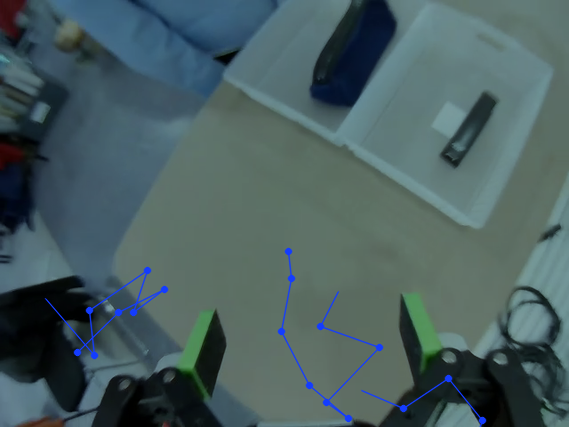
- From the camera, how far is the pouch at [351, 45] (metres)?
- About 0.41 meters from the camera.
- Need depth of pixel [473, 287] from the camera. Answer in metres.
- 0.40 meters, roughly.
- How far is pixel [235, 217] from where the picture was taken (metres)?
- Looks like 0.51 meters.
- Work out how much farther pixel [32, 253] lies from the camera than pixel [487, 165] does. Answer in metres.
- 1.60 meters behind.
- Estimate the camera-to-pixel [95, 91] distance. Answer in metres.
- Pixel [95, 91] sits about 2.01 meters away.
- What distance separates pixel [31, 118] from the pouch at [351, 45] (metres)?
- Around 2.69 meters, point to point.
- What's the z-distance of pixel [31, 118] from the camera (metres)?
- 1.93 meters or so.
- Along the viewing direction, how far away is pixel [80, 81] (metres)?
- Looks like 2.11 meters.
